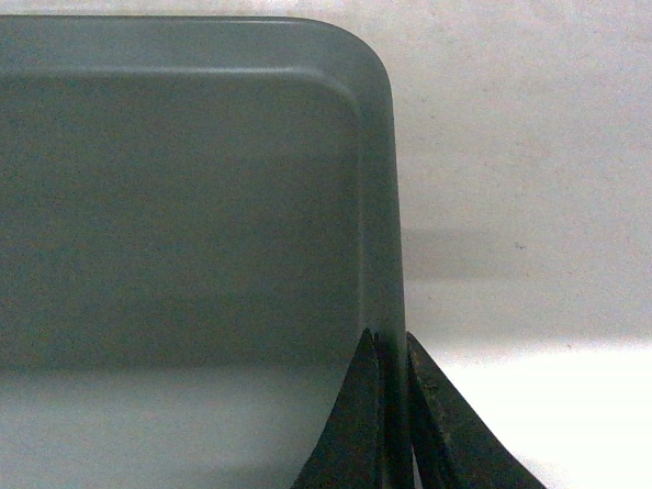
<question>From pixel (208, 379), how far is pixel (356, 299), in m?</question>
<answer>approx. 0.041 metres</answer>
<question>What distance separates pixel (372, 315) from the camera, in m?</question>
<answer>approx. 0.108 metres</answer>
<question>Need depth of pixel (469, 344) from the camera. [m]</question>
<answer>approx. 0.119 metres</answer>
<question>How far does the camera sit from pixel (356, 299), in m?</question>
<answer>approx. 0.116 metres</answer>
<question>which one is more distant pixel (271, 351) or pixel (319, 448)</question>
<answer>pixel (271, 351)</answer>
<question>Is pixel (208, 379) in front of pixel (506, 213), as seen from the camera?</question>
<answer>yes</answer>
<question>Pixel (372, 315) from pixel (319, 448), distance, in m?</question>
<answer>approx. 0.045 metres</answer>
